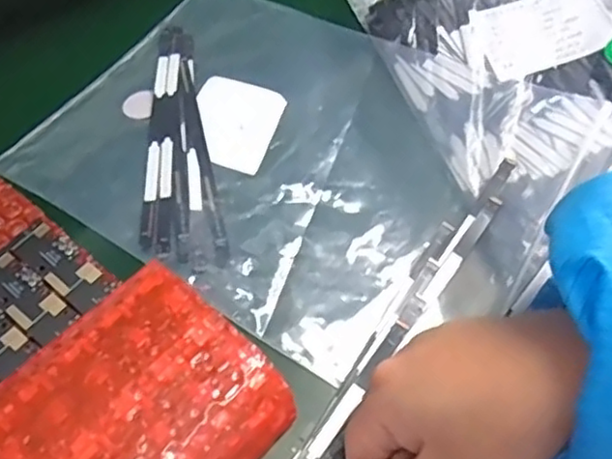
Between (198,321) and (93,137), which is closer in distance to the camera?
(198,321)

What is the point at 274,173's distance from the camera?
364 millimetres

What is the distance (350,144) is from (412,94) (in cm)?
5.3

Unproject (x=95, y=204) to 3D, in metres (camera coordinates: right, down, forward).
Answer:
(-0.108, -0.013, 0.338)

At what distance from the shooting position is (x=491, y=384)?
9.05 inches

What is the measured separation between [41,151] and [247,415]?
188mm

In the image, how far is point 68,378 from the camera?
272mm

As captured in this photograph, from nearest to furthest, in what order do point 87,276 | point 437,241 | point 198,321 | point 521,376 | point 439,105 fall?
point 521,376 < point 198,321 < point 87,276 < point 437,241 < point 439,105

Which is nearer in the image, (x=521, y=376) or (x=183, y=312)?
(x=521, y=376)

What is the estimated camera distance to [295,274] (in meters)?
0.334

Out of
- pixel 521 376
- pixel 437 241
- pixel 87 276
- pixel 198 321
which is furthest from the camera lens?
pixel 437 241

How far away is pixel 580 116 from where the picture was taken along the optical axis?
1.213ft

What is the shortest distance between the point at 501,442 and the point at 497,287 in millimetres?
120

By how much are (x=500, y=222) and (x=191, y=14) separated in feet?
0.770

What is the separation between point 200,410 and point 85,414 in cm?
4.6

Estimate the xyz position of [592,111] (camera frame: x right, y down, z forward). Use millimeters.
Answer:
(152, -63, 369)

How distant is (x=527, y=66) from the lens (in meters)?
0.389

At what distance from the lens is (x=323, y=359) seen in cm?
31.4

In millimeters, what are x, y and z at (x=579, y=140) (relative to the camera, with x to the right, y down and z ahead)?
(143, -47, 363)

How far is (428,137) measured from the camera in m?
0.387

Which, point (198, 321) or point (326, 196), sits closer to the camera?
point (198, 321)

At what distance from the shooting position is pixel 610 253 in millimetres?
215

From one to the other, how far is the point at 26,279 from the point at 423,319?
7.44 inches
